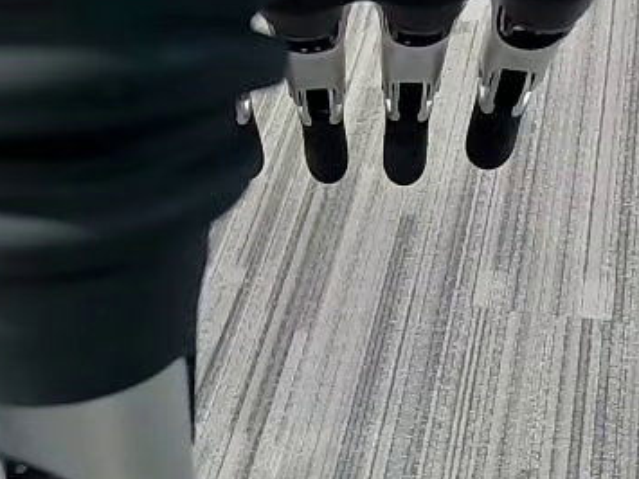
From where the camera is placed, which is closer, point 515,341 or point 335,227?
point 515,341

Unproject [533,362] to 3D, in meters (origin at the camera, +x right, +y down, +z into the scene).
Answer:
(0.208, 0.120, 0.527)

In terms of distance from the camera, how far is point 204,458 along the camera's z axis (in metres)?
0.58

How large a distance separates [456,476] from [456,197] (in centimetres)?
31.5

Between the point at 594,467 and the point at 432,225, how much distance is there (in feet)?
0.99

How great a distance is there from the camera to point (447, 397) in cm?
53.3

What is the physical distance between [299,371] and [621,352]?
0.32 m

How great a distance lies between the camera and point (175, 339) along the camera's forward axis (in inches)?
3.03

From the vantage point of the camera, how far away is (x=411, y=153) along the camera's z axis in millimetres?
189

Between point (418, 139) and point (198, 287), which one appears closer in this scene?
point (198, 287)

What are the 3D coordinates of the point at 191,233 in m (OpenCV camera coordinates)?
(-0.016, -0.001, 0.072)

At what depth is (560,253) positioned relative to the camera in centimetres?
58.0

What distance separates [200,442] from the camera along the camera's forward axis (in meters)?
0.59

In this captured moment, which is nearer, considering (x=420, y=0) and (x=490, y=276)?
(x=420, y=0)

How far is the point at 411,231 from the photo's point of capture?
2.139 feet

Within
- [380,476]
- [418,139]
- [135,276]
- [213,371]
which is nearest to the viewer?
[135,276]

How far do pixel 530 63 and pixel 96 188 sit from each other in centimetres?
11.7

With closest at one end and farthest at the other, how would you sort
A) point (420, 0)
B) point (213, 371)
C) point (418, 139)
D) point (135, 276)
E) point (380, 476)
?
point (135, 276)
point (420, 0)
point (418, 139)
point (380, 476)
point (213, 371)

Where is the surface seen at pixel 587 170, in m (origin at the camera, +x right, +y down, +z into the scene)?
(0.298, -0.076, 0.625)

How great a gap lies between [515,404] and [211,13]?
0.52m

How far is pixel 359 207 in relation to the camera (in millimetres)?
697

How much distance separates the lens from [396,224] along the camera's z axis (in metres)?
0.66

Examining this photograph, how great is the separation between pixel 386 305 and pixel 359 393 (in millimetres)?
103
